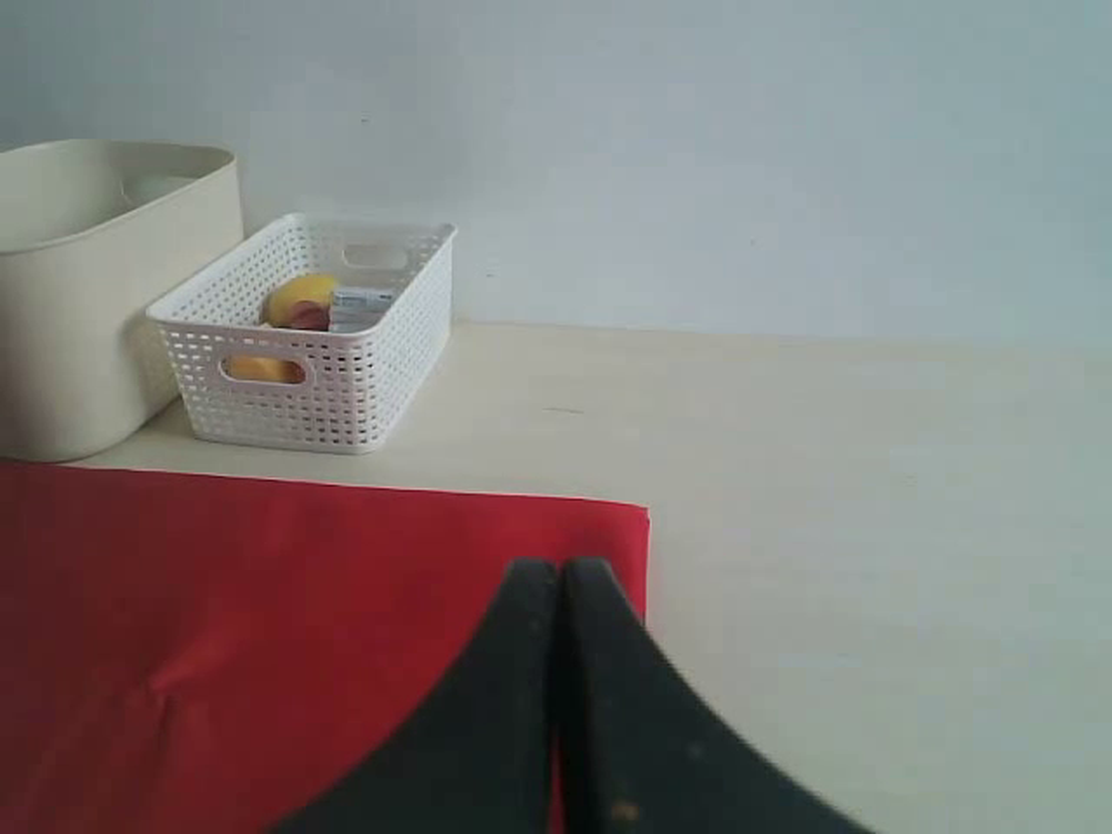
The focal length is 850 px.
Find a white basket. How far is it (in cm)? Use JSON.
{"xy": [365, 374], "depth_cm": 51.7}
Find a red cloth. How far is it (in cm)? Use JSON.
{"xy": [214, 638], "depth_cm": 39.9}
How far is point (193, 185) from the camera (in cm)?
57.0
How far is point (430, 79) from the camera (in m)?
0.629
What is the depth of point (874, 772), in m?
0.351
